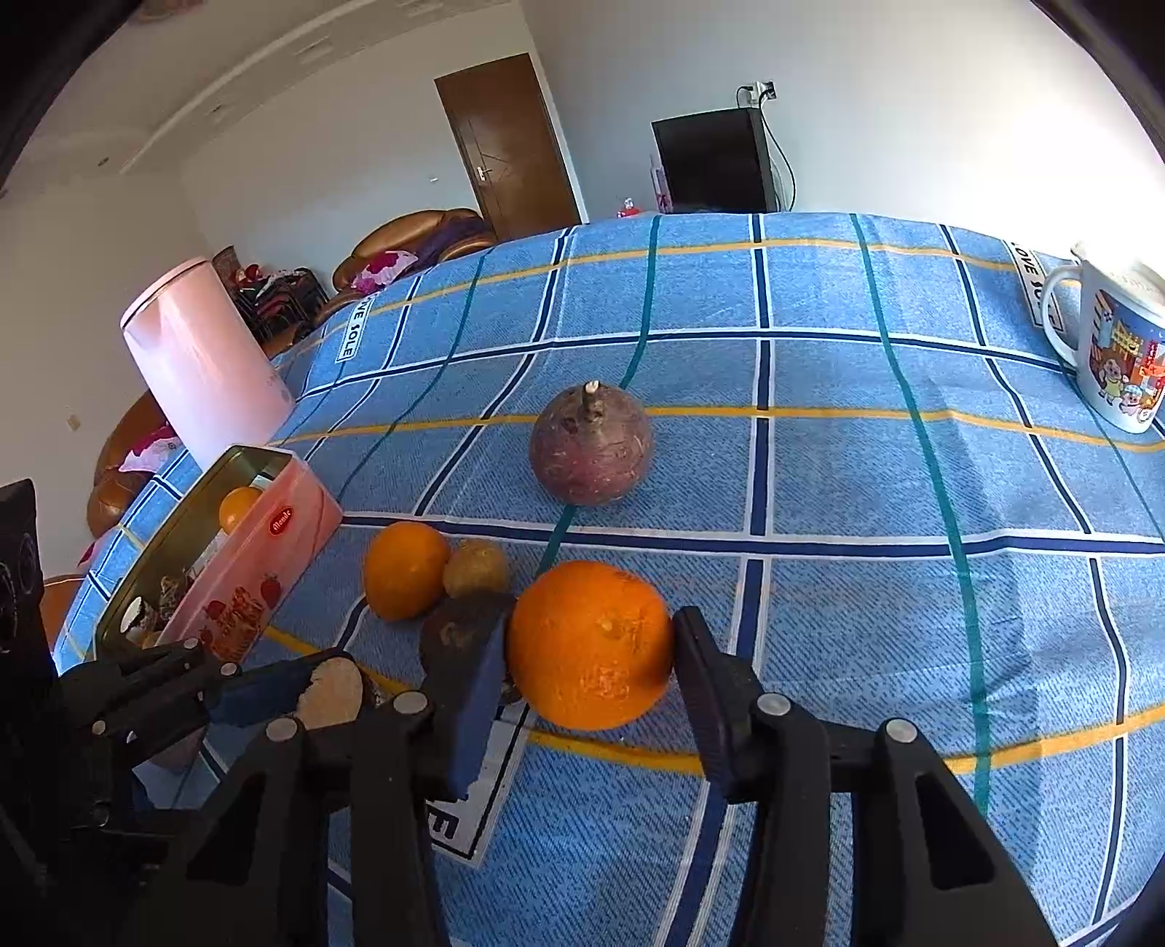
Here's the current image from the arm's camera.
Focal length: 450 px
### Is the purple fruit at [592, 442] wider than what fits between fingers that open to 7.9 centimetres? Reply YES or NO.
NO.

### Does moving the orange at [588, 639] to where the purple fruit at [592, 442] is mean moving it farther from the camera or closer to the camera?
Farther.

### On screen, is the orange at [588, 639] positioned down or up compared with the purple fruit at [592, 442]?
Down.

